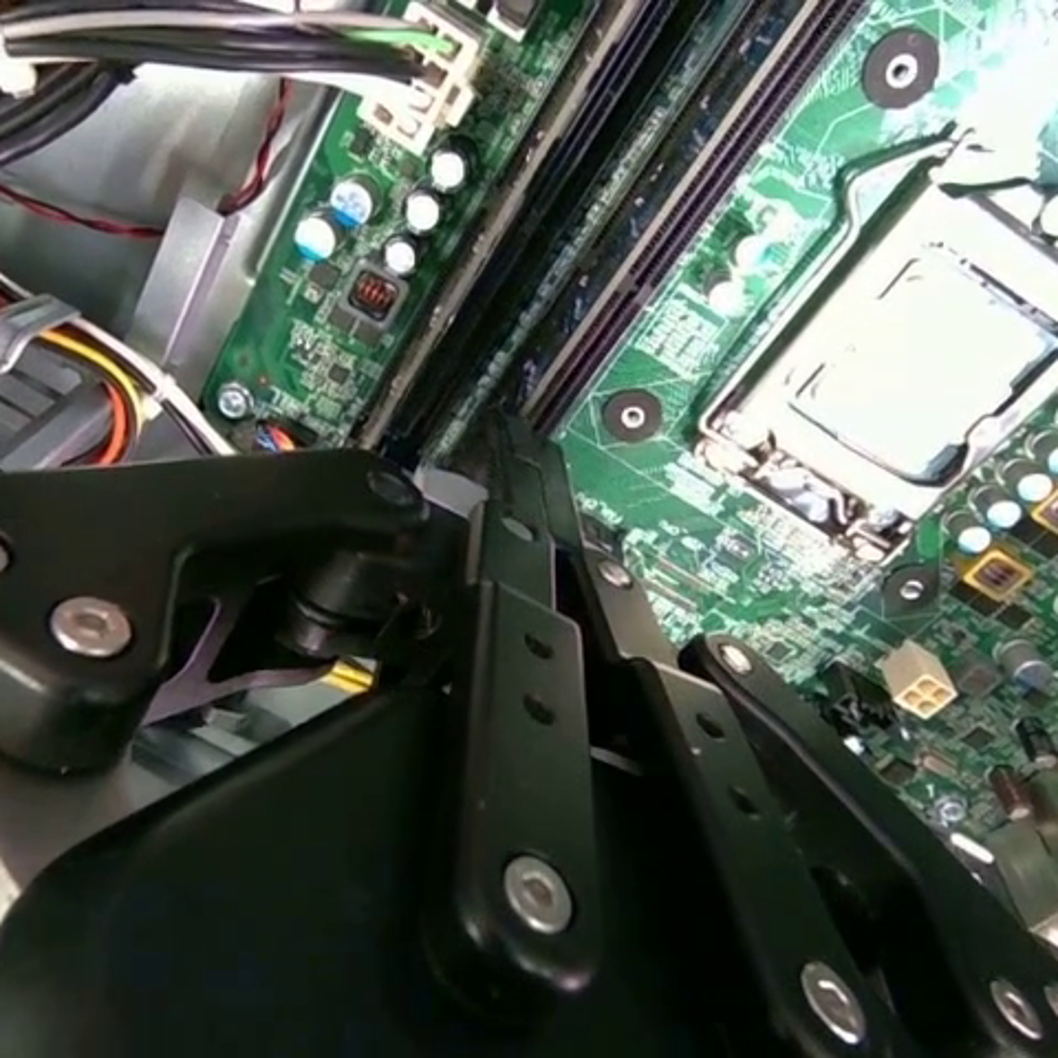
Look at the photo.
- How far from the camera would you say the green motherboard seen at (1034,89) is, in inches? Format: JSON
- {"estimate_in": 5.6}
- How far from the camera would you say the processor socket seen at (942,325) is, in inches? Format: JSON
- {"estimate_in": 6.3}
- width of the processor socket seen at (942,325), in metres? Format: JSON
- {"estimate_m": 0.066}
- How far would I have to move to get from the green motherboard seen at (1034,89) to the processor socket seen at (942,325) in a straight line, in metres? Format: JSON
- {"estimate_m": 0.039}
